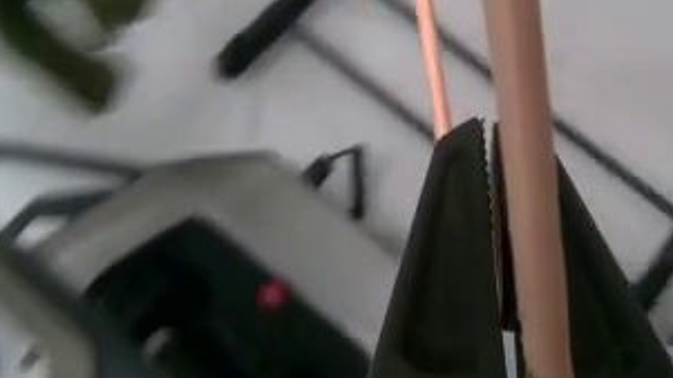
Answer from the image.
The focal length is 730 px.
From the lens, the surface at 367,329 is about thirty-one inches away.
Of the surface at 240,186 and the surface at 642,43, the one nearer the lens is the surface at 240,186.
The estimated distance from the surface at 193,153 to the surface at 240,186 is fourteen inches.
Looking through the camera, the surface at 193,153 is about forty-six inches away.
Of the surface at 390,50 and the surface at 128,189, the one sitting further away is the surface at 390,50.
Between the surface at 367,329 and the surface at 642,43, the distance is twenty-nine inches.
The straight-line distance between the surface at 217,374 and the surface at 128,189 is ten inches.
